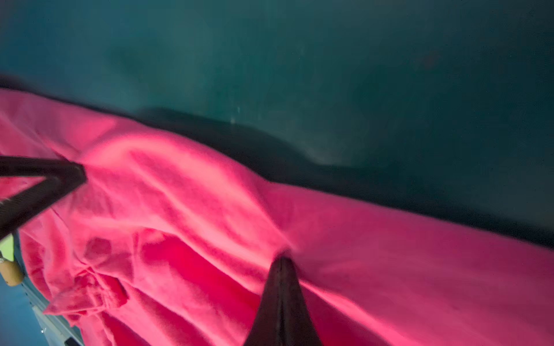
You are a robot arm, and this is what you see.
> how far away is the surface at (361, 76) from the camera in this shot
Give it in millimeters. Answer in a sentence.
The surface at (361, 76) appears at a camera distance of 62 mm.
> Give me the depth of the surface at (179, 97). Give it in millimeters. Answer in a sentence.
Relative to the camera, the surface at (179, 97) sits at a depth of 94 mm.
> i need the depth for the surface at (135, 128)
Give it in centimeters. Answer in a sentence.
The camera sees the surface at (135, 128) at a depth of 10.3 cm.
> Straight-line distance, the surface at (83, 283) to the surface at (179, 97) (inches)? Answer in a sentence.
The actual distance between the surface at (83, 283) and the surface at (179, 97) is close to 8.1 in.
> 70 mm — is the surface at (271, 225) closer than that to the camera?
no
